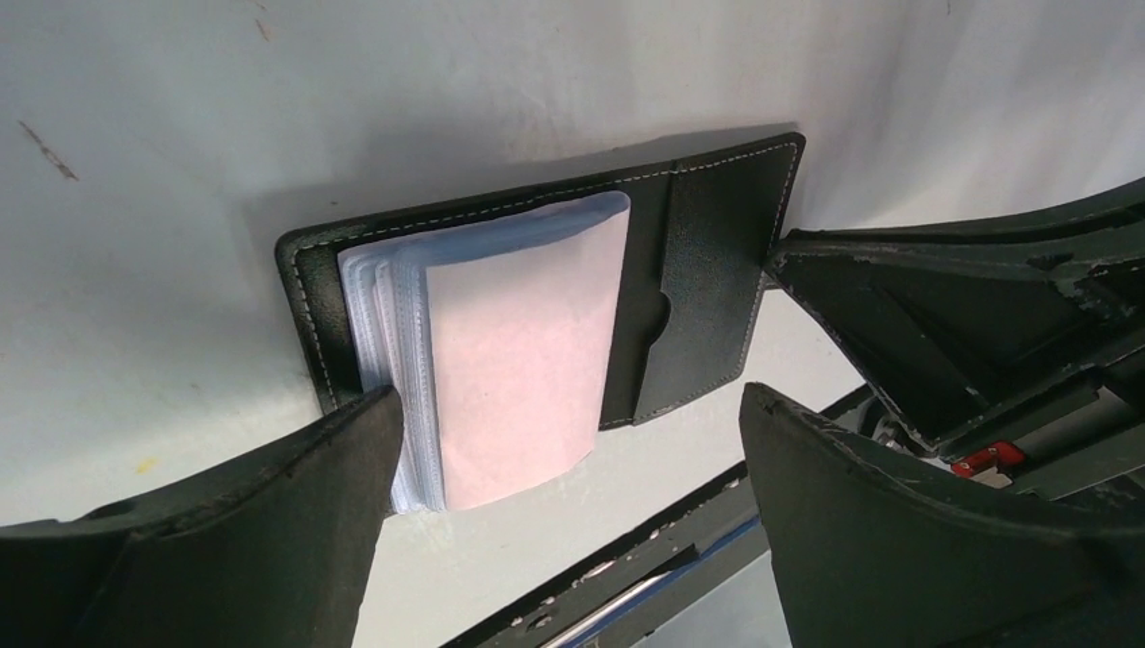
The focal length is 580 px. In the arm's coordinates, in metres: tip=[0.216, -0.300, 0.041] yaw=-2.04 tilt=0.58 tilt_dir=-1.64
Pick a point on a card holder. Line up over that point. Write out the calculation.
Card holder: at (709, 199)
Going straight down, the gripper lands at: (543, 365)
Gap right in the picture ≈ 0.066 m
Gap up in the picture ≈ 0.026 m
Picture right, in the arm's axes = (cos(yaw), sin(yaw)) = (cos(-2.04), sin(-2.04)) = (-0.452, -0.892)
Picture up, in the arm's axes = (-sin(yaw), cos(yaw)) = (0.892, -0.452)
Move = gap right × picture right + gap up × picture up = 0.066 × (-0.452, -0.892) + 0.026 × (0.892, -0.452) = (-0.007, -0.071) m
New position = tip + move = (0.216, -0.300) + (-0.007, -0.071) = (0.209, -0.371) m
Length of the move = √((-0.007)² + (-0.071)²) = 0.071 m
Lined up already (within 0.02 m)? 0.071 ≥ 0.02, so no
